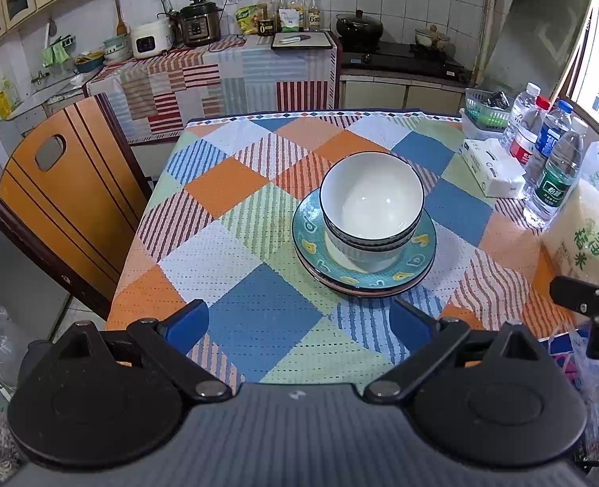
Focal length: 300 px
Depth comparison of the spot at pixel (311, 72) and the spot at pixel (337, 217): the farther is the spot at pixel (311, 72).
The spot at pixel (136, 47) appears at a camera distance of 114.5 centimeters.
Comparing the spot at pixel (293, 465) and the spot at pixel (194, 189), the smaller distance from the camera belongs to the spot at pixel (293, 465).
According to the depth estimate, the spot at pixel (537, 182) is 40.7 centimeters from the camera.
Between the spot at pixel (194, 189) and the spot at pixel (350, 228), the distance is 32.6 centimeters.
